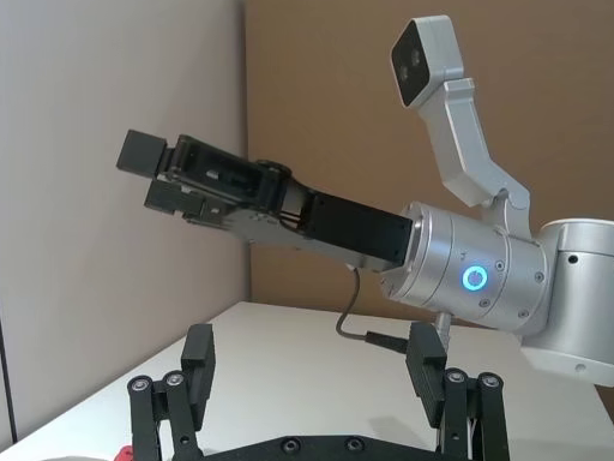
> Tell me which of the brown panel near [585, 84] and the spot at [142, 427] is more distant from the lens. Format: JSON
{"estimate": "brown panel near [585, 84]"}
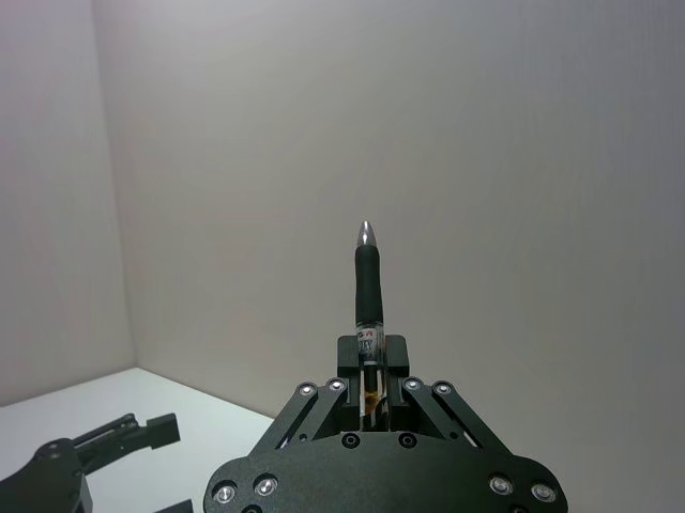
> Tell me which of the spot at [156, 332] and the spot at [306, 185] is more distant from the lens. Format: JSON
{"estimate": "spot at [156, 332]"}
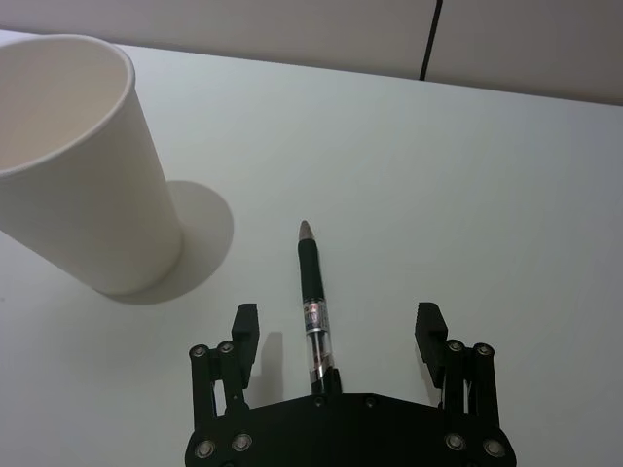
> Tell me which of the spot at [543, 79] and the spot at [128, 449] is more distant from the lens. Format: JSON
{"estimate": "spot at [543, 79]"}
